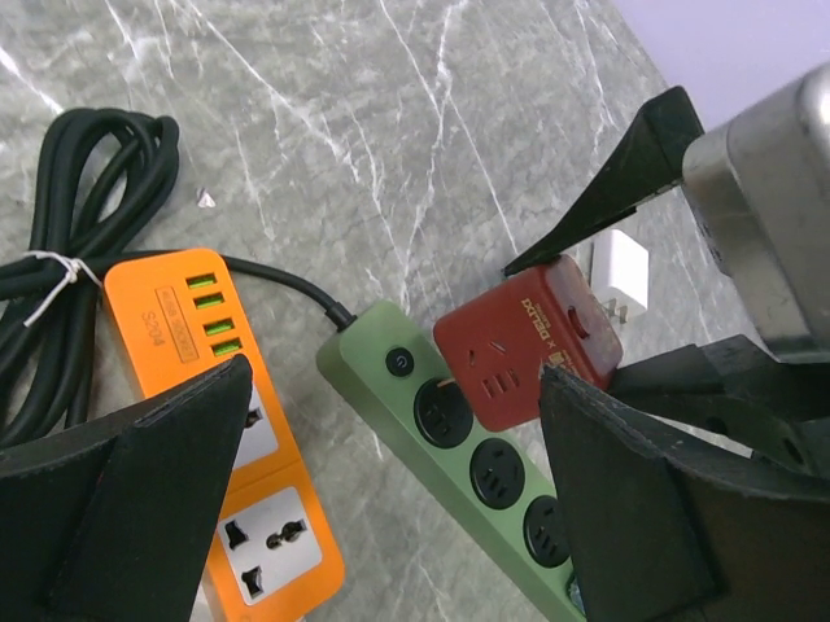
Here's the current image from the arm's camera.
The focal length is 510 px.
1. Out of the orange power strip at (275, 563) and the white adapter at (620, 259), which is farther from where the gripper's fingertips are?
The white adapter
2. Horizontal position check: is the green power strip at (381, 363) right or left of the white adapter in the image?
Left
3. The green power strip at (381, 363) is the target. Does the white adapter need to go farther from the camera or closer to it to reach it? Answer with one word.
Closer
4. which way does the orange power strip at (275, 563) move in the image to get to the green power strip at (381, 363), up or down?
Up
